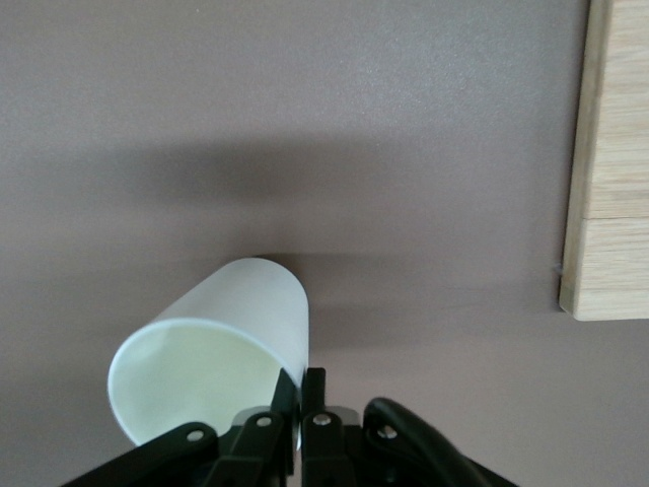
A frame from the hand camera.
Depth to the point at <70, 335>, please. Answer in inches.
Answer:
8.9 in.
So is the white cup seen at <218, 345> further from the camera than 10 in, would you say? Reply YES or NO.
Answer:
NO.
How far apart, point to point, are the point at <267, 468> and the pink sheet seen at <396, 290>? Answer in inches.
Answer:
I don't see the pink sheet anywhere in the frame.
